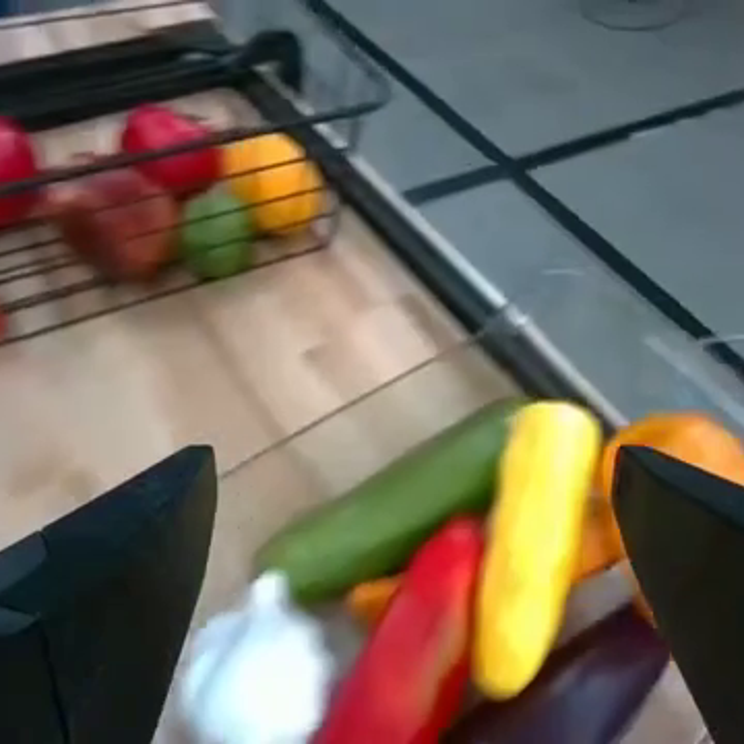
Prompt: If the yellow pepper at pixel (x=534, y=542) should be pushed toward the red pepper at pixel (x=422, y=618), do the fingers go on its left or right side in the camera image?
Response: right

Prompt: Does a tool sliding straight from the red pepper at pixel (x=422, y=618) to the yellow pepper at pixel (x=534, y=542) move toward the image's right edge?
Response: yes

